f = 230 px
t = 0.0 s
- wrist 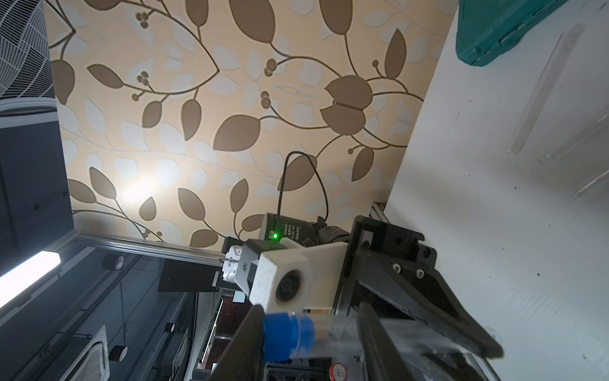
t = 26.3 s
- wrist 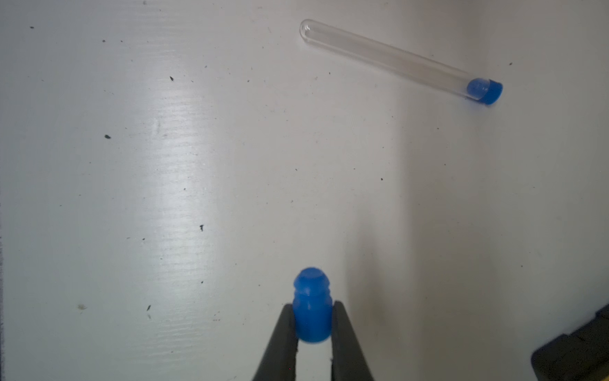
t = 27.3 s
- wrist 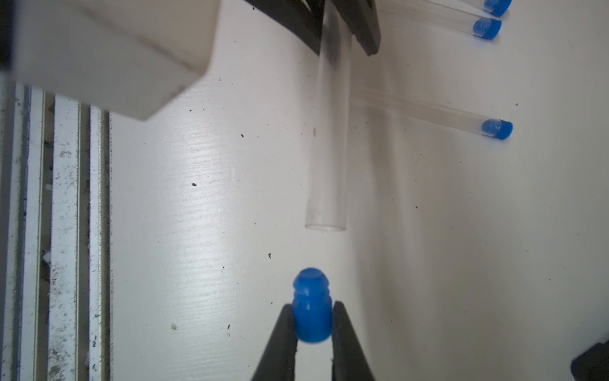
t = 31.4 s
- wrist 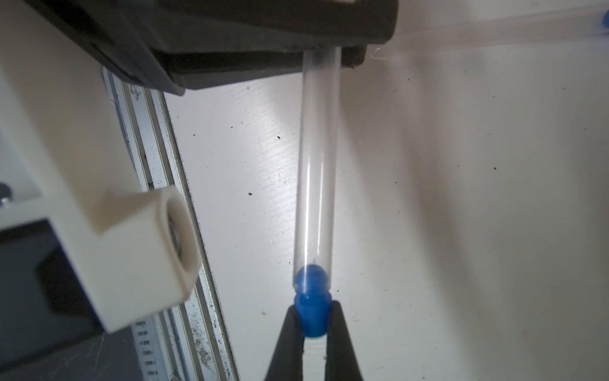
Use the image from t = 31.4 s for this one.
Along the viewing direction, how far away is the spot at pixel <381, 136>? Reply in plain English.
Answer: Seen from the camera, the spot at pixel <381, 136> lies at a depth of 18.7 cm.
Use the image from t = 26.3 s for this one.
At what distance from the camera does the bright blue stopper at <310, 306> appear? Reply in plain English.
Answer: The depth of the bright blue stopper at <310, 306> is 8.7 cm.
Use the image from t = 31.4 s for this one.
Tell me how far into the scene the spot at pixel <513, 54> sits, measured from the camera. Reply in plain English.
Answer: Relative to the camera, the spot at pixel <513, 54> sits at a depth of 15.7 cm.
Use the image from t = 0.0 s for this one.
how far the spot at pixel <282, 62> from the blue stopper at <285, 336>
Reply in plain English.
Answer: The straight-line distance between the spot at pixel <282, 62> and the blue stopper at <285, 336> is 64.1 cm.
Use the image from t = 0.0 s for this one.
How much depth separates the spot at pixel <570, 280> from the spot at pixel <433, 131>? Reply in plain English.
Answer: The range offset of the spot at pixel <433, 131> beyond the spot at pixel <570, 280> is 25.9 cm.
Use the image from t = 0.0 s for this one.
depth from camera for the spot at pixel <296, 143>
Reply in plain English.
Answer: From the look of it, the spot at pixel <296, 143> is 69.3 cm from the camera.
